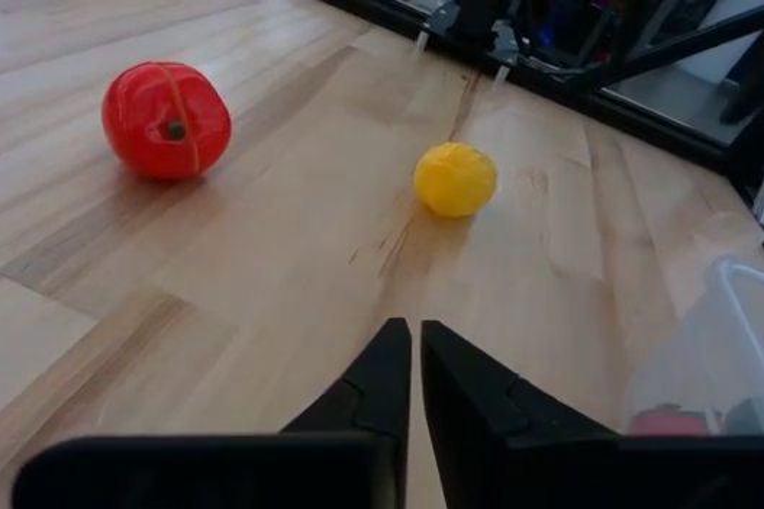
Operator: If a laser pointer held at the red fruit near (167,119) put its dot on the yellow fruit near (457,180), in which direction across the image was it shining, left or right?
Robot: right
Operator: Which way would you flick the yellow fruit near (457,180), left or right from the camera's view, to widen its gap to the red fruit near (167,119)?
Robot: right
